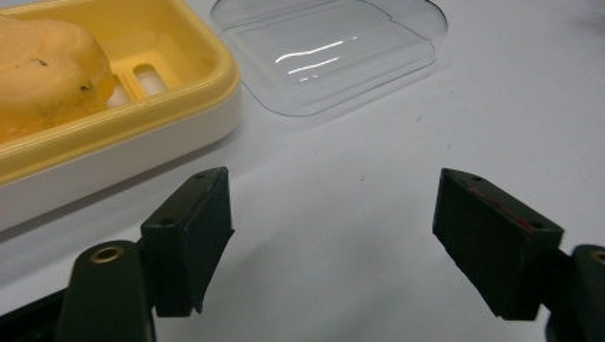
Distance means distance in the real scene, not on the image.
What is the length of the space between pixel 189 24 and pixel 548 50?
24.0 centimetres

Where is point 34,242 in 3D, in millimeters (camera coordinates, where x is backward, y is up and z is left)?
(-109, -26, 95)

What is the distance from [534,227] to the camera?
65 millimetres

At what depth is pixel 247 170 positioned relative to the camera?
0.443 ft

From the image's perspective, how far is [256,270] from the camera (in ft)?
0.358

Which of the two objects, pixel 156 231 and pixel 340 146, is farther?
pixel 340 146

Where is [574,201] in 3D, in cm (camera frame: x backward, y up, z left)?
(-13.8, -1.4, -12.3)

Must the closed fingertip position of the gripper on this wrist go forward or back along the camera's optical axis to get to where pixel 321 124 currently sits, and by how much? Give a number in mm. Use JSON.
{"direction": "forward", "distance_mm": 42}

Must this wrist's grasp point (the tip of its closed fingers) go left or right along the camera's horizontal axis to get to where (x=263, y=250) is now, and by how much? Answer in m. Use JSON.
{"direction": "left", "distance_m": 0.025}

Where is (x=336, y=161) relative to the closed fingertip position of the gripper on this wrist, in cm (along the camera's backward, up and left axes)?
(-2.9, 1.1, -0.5)

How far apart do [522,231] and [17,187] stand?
0.136 metres

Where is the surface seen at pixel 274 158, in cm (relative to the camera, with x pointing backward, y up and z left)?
(-14.0, 0.5, 1.2)

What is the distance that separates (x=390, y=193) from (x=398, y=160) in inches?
0.79

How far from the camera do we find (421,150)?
0.150m

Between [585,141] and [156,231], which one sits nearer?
[156,231]

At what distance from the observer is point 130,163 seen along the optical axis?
0.369 feet

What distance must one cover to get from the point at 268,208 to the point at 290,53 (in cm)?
10.9

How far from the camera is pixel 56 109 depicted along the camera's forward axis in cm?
9.7

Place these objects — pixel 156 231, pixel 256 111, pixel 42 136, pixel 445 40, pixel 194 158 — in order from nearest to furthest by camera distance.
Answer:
pixel 156 231, pixel 42 136, pixel 194 158, pixel 256 111, pixel 445 40

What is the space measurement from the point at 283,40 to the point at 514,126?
5.65 inches

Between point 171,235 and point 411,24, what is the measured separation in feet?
0.741

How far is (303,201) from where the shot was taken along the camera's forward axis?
12.7 cm

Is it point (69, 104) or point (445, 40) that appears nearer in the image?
point (69, 104)

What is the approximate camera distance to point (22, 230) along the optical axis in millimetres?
111

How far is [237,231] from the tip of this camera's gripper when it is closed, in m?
0.039

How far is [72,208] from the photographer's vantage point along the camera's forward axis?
11.7 cm

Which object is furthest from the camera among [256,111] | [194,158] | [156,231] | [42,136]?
[256,111]
